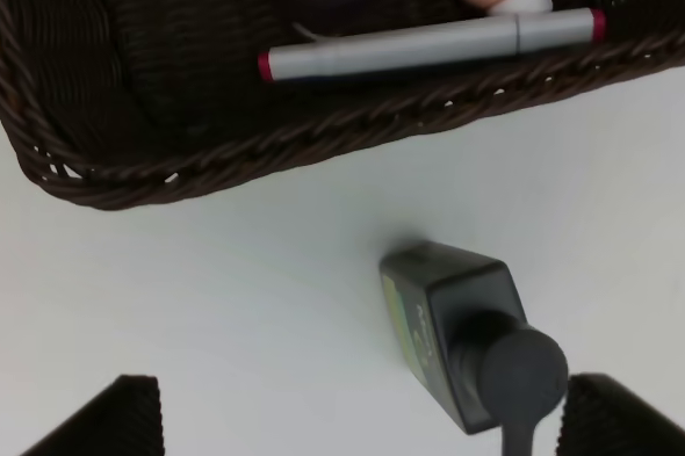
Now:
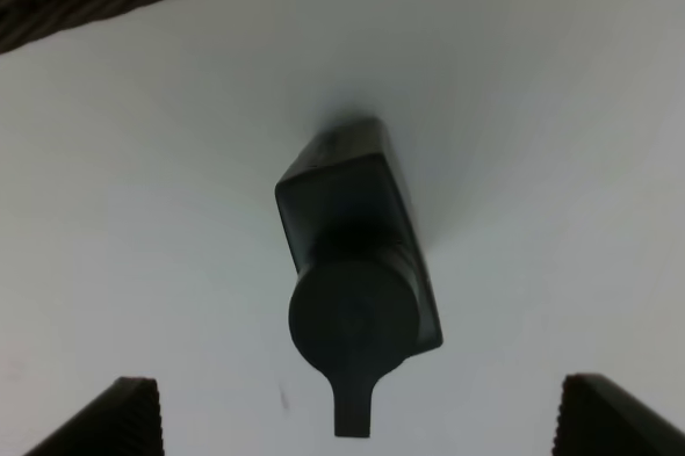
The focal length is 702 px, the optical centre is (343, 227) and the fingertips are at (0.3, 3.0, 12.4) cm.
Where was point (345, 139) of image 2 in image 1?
[434, 254]
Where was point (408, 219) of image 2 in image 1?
[523, 310]
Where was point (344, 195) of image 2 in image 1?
[478, 293]
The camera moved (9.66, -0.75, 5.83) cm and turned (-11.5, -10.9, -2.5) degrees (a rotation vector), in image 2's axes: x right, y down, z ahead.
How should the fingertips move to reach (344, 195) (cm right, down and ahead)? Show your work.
In image 1: (478, 293)
Lens distortion: small
With the camera's turn undone = (478, 293) rotated by (11.5, 10.9, 2.5) degrees = (624, 160)
Parallax in x = 624 - 344 = 280 px
Pixels from centre = 624 - 343 = 281 px
Depth = (focal length * move right - pixels from centre * move ahead) / parallax = (702 * 9.66 - 281 * 5.83) / 280 = (6781.32 - 1638.23) / 280 = 5143.09 / 280 = 18.4 cm
Right of the camera = (x - centre x) * depth / focal length = (344 - 343) * 18.4 / 702 = 0.0 cm
Down from the camera = (y - centre y) * depth / focal length = (195 - 227) * 18.4 / 702 = -0.8 cm
From the fingertips = (right, down, depth) - fingertips = (0.0, -0.8, 18.4) - (0.3, 3.0, 12.4) = (-0.3, -3.8, 6.0) cm
Is that point where the fingertips would close? no
